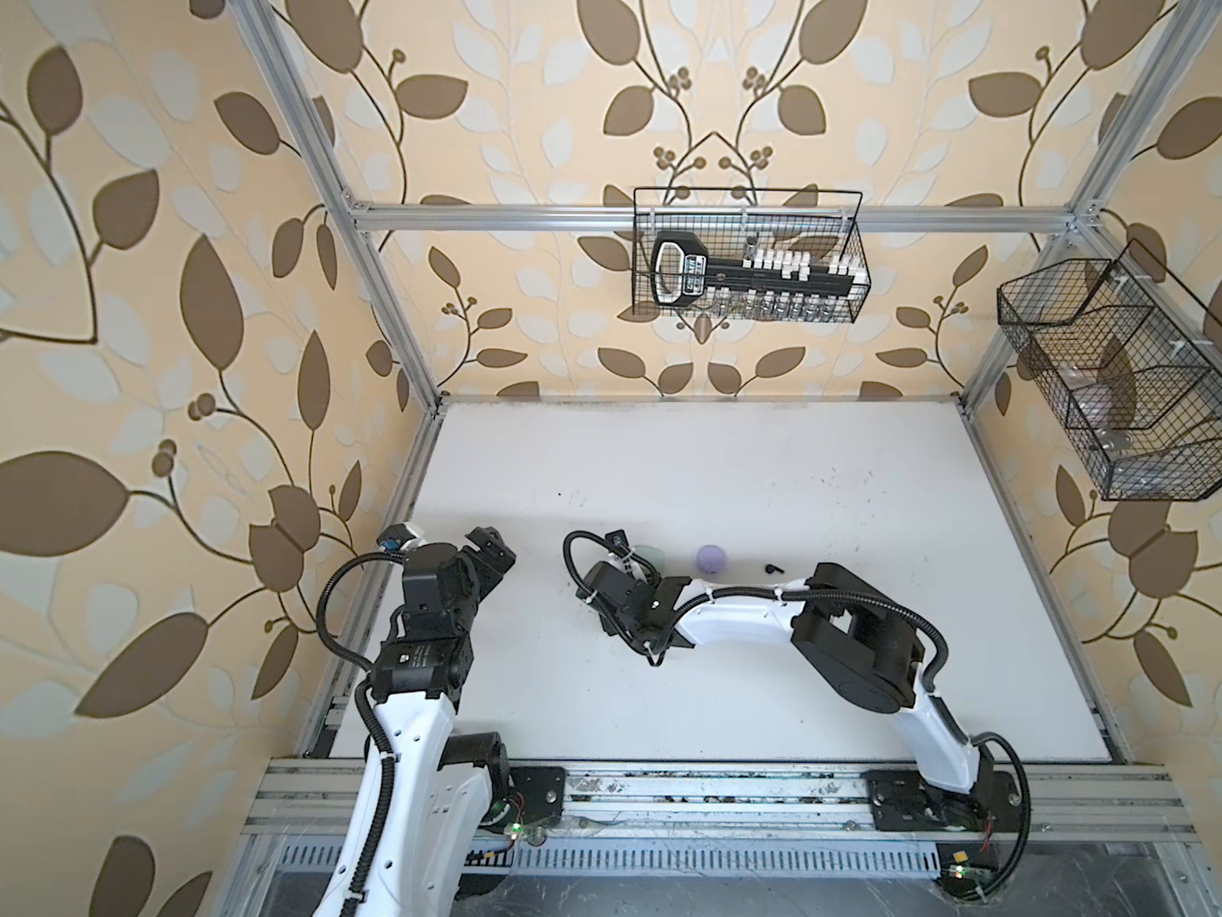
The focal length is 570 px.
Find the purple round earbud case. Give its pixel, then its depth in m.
(710, 559), 0.973 m
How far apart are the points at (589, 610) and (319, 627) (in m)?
0.310
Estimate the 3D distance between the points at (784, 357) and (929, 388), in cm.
34.5
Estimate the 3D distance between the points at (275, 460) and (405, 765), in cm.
52.1
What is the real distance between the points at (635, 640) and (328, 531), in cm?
55.1
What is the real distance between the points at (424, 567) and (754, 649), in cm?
35.1
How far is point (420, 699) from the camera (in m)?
0.520
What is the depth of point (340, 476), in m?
0.961
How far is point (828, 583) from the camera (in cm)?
54.5
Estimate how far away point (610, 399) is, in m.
1.241
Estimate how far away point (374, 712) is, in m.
0.515
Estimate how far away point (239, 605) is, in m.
0.724
